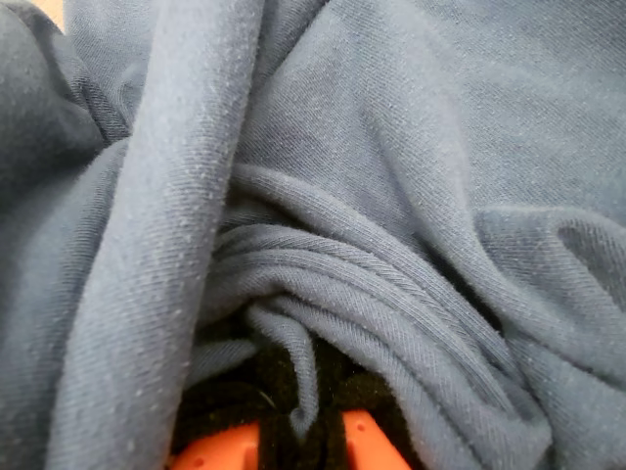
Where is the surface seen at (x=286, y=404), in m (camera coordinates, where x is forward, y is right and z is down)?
(0.085, 0.000, 0.043)

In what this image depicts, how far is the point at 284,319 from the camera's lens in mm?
90

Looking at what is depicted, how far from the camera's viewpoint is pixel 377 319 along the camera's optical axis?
0.268ft

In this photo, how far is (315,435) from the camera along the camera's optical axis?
7.9cm

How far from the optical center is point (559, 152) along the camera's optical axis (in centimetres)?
8.8

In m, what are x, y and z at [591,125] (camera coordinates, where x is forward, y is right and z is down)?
(0.088, 0.082, -0.029)

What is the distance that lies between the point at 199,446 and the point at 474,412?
0.061 meters

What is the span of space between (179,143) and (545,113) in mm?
96

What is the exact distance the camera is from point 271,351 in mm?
91

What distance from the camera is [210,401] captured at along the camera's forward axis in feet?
0.269

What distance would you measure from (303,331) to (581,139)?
9.0cm

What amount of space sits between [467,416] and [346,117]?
0.080 meters

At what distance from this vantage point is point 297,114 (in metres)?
0.091

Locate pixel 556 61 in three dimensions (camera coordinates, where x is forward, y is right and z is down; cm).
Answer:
(9.1, 7.5, -4.8)

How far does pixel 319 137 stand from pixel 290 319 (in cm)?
5.1

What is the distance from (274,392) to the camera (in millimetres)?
86

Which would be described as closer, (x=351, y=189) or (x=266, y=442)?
(x=266, y=442)

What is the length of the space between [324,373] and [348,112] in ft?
0.236

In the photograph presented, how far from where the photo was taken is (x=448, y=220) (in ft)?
0.279
